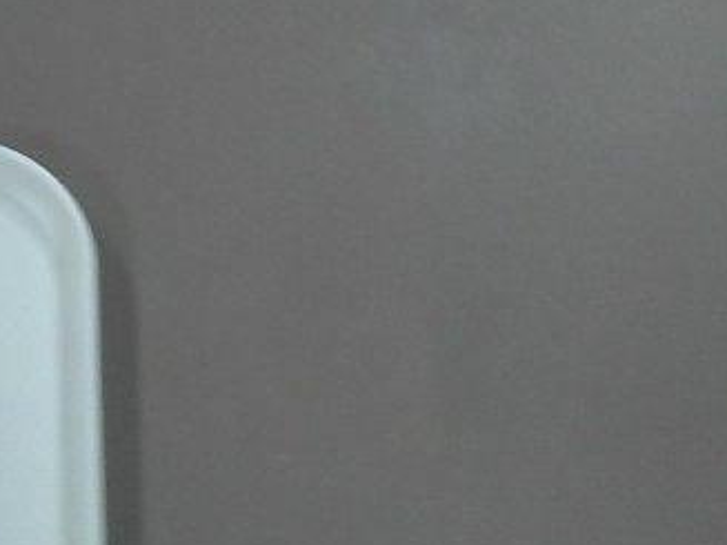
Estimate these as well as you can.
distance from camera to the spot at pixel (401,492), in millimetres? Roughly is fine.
~316 mm
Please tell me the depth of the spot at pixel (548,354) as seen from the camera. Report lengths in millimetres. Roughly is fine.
~344 mm
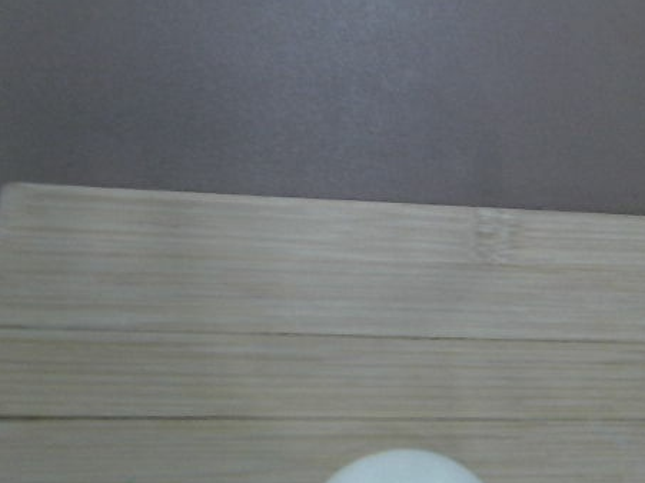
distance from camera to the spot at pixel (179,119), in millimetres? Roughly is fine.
~217 mm
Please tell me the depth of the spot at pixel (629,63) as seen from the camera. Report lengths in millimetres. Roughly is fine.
~251 mm
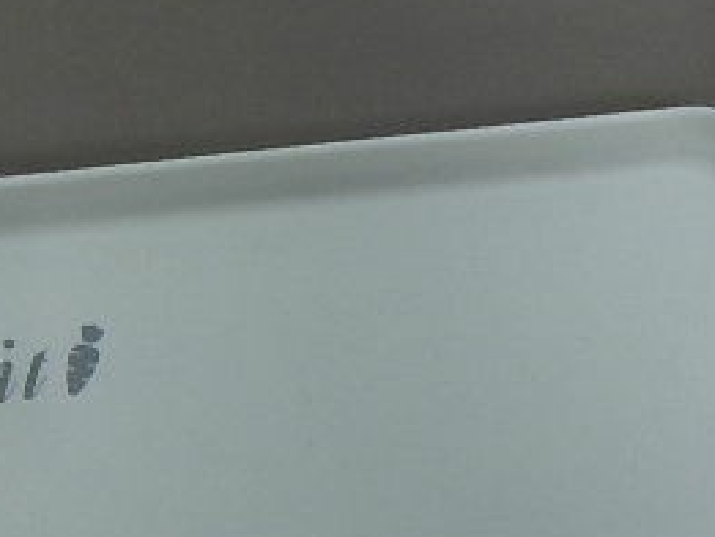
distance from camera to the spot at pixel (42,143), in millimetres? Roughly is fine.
~331 mm
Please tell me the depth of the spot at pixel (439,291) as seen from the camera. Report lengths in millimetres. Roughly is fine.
~333 mm
